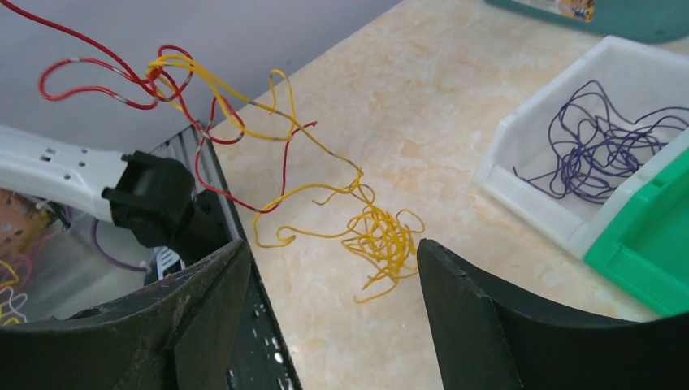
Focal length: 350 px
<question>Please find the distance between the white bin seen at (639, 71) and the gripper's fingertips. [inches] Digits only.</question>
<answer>13.7</answer>
